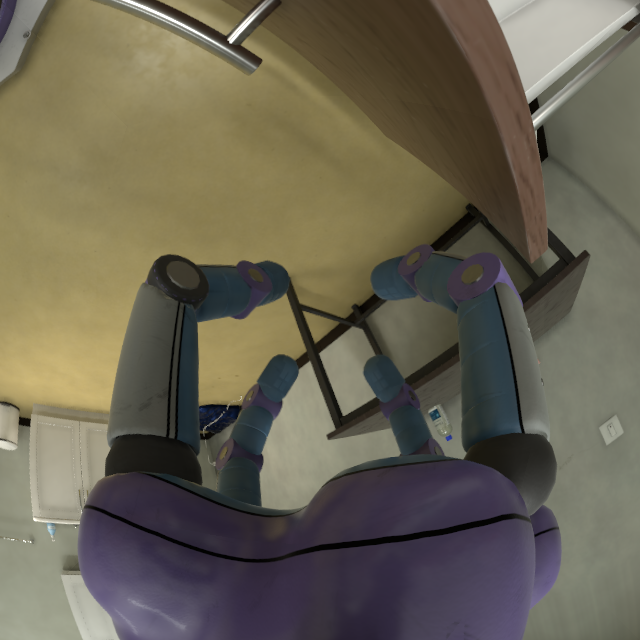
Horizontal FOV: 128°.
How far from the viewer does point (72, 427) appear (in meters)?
1.369

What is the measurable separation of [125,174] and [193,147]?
8.80 inches

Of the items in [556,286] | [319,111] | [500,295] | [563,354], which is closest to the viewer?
[500,295]

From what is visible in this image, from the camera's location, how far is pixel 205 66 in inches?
19.03

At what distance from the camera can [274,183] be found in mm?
861

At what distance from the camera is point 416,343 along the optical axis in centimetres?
135.4

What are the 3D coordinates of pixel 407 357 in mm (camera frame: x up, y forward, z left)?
(-187, 1372, -437)

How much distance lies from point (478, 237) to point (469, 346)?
1.423 meters

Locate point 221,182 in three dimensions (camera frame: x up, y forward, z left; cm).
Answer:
(43.2, 79.0, 30.9)

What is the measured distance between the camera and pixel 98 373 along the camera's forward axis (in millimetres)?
1288

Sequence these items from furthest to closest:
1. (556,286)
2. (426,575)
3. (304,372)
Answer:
(304,372)
(556,286)
(426,575)

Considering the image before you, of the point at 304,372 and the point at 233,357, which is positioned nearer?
the point at 233,357

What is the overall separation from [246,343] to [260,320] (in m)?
0.208

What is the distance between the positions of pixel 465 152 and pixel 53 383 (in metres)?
2.081

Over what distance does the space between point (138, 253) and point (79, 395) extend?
1305 mm

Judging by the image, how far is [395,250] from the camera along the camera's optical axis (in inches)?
52.72

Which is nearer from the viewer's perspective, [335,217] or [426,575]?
[426,575]

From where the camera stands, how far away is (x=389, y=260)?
0.462 feet

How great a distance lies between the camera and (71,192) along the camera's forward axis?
1.891ft

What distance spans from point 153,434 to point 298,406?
1.852 metres

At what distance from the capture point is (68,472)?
116.8cm

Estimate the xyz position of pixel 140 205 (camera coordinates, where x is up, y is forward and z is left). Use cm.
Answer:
(36.3, 73.2, 57.0)

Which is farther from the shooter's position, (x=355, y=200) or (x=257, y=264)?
(x=355, y=200)
